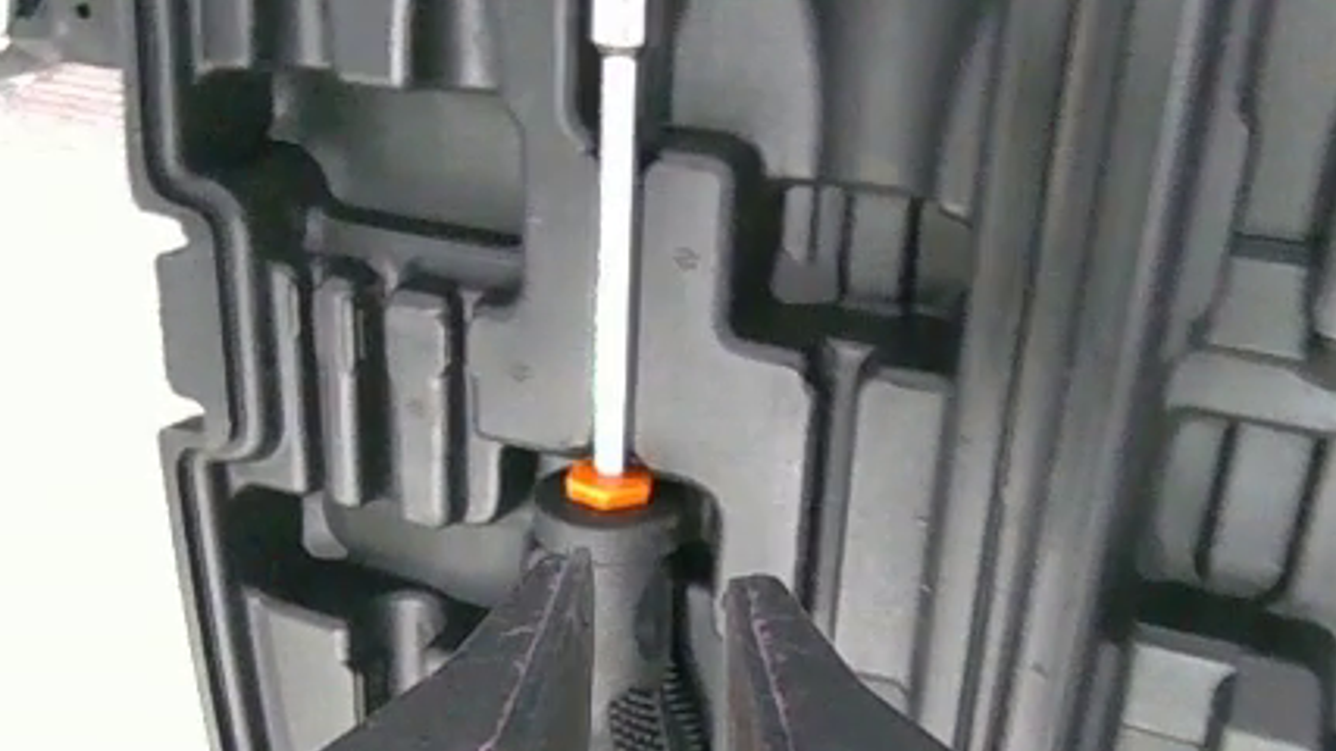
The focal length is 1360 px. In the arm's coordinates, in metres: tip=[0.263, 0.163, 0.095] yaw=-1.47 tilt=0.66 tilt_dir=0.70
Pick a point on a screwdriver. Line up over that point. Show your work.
Screwdriver: at (602, 511)
Where the gripper would land: (822, 429)
Error right in the picture ≈ -0.034 m
Error up in the picture ≈ -0.017 m
Picture right, in the arm's axes = (cos(yaw), sin(yaw)) = (cos(-1.47), sin(-1.47)) = (0.101, -0.995)
Picture up, in the arm's axes = (-sin(yaw), cos(yaw)) = (0.995, 0.101)
Move = error right · picture right + error up · picture up = -0.034 · (0.101, -0.995) + (-0.017) · (0.995, 0.101) = (-0.020, 0.032) m
Target = tip + move = (0.263, 0.163) + (-0.020, 0.032) = (0.243, 0.195) m
Length of the move = √((-0.020)² + 0.032²) = 0.038 m
Lined up to begin with (within 0.02 m)? 0.038 ≥ 0.02, so no
